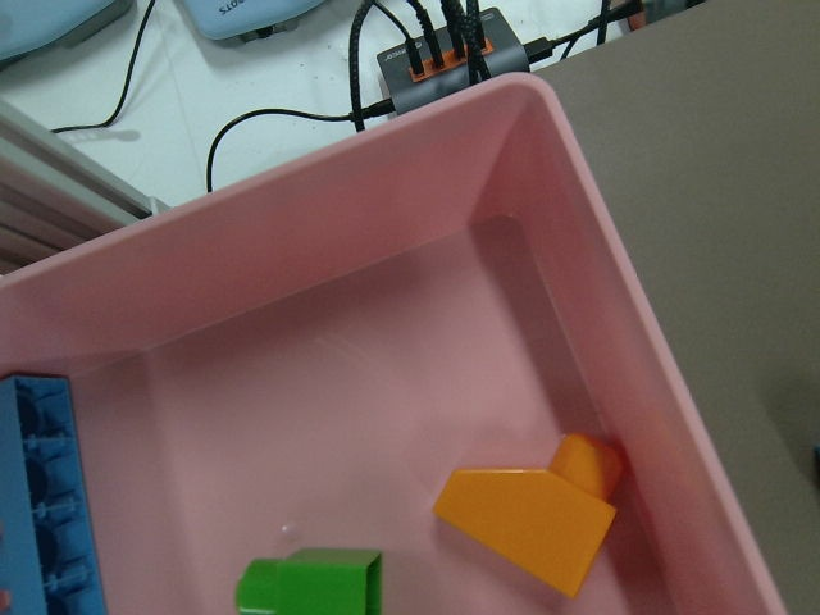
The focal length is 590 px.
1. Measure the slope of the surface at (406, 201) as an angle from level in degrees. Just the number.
86
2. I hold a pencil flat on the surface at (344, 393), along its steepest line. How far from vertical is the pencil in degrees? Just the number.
90
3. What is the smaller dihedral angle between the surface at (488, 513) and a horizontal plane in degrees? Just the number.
3
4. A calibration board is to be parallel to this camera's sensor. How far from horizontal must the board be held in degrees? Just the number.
15
